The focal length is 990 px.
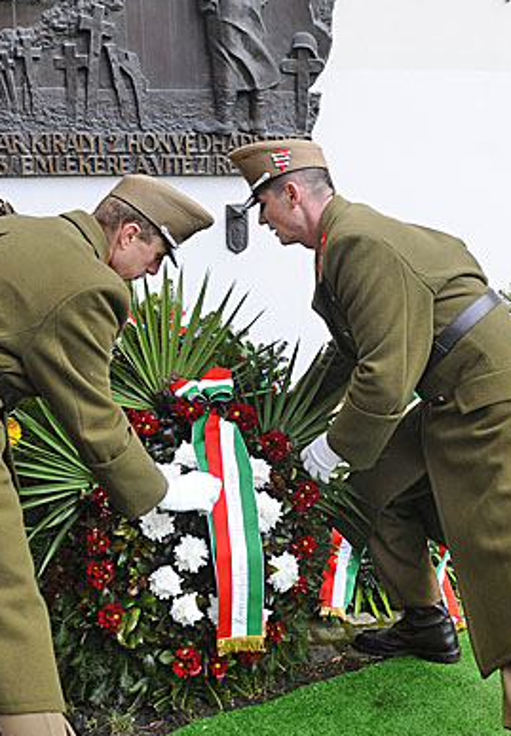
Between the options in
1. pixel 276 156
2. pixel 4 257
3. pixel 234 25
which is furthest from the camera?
pixel 234 25

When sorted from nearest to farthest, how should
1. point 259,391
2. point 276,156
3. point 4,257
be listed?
point 4,257 → point 276,156 → point 259,391

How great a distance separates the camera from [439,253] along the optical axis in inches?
116

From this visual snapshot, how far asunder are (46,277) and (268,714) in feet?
5.84

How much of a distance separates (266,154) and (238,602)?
1.45 metres

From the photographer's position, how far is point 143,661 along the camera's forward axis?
3.34 m

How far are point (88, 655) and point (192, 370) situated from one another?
1.07 metres

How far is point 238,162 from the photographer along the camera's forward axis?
3.19 meters

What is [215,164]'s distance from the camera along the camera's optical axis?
17.1ft

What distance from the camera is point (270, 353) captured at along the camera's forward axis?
12.6 ft

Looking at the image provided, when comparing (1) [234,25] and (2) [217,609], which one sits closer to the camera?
(2) [217,609]

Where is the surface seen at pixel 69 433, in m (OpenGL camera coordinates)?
(-0.48, -0.17, -2.51)

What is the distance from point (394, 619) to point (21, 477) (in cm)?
178

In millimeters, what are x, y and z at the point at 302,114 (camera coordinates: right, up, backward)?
(249, 1337, -5304)

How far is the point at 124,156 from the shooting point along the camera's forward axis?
5.03m

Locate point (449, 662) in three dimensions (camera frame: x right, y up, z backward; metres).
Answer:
(0.73, -1.11, -3.72)

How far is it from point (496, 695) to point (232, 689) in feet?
3.04

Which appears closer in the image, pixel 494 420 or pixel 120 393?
pixel 494 420

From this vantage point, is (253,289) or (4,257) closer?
(4,257)

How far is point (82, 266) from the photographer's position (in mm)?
2437

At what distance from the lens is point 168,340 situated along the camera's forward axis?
3601 millimetres

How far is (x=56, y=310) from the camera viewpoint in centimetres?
238

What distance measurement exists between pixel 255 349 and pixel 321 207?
109cm
